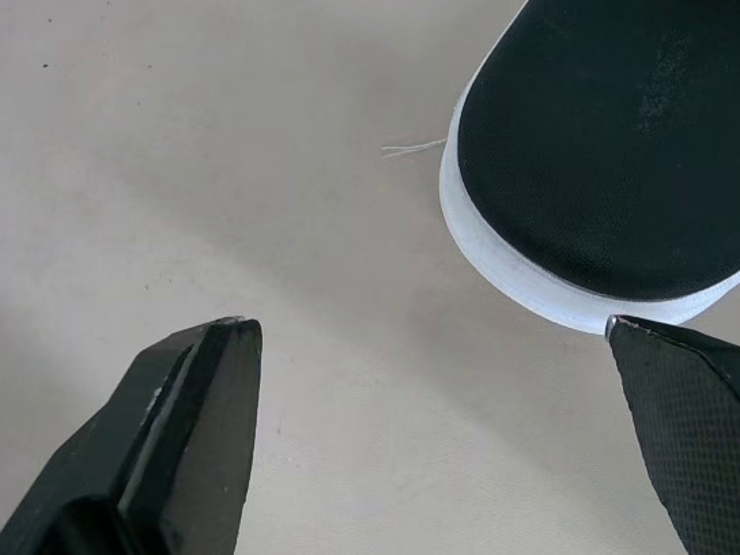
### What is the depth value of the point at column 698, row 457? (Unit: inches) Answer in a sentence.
It's about 3 inches away.

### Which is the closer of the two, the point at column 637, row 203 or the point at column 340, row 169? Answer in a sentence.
The point at column 637, row 203 is closer.

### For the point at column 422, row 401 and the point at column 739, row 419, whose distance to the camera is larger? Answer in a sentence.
The point at column 422, row 401 lies farther out.

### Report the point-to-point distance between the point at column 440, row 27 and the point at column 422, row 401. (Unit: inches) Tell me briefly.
Roughly 4 inches in a straight line.

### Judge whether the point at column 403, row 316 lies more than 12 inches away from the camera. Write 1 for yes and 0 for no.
0

